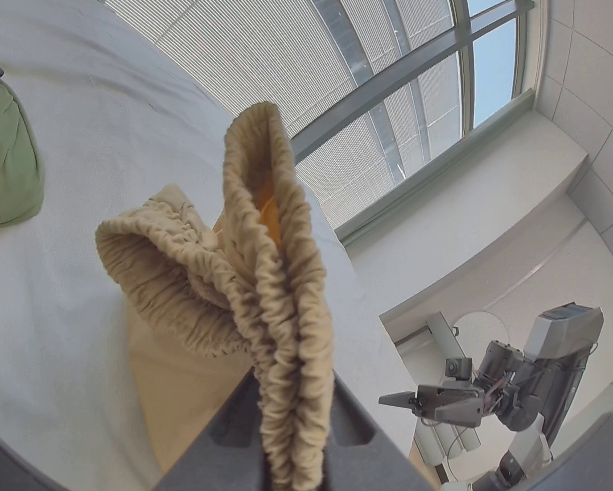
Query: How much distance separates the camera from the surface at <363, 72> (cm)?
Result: Close to 122.9 cm.
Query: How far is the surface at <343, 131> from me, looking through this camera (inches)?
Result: Maybe 56.3 in.
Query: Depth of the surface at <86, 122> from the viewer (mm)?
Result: The camera is 198 mm from the surface at <86, 122>.
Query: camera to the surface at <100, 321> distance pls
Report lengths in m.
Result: The camera is 0.137 m from the surface at <100, 321>.
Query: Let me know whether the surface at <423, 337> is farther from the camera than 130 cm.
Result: Yes.
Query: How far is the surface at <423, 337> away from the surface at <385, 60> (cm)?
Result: It's about 244.9 cm.
